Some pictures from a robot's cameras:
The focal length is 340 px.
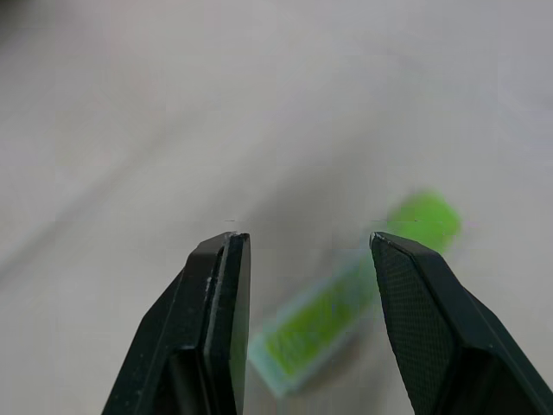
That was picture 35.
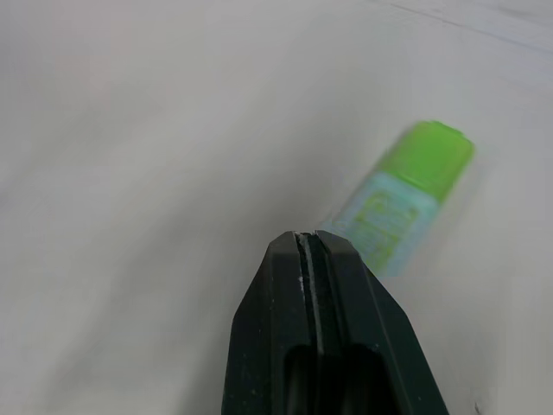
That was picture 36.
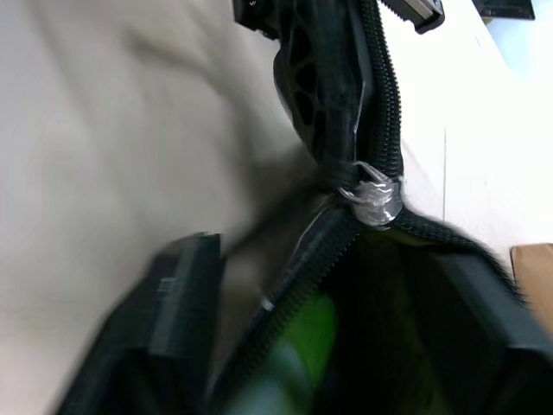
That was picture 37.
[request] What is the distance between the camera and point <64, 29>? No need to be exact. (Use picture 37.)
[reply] 5 inches
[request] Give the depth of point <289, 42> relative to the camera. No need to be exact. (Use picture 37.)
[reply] 4 inches
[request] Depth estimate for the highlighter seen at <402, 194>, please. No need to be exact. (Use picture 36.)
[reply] 5 inches
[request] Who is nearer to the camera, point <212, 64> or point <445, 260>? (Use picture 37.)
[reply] point <445, 260>
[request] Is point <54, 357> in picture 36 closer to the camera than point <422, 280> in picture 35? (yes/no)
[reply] no
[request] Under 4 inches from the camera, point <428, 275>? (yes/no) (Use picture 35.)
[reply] yes
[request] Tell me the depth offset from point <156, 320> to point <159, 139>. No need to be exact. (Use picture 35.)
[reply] 4 inches
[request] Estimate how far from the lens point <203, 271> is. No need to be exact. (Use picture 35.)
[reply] 3 inches
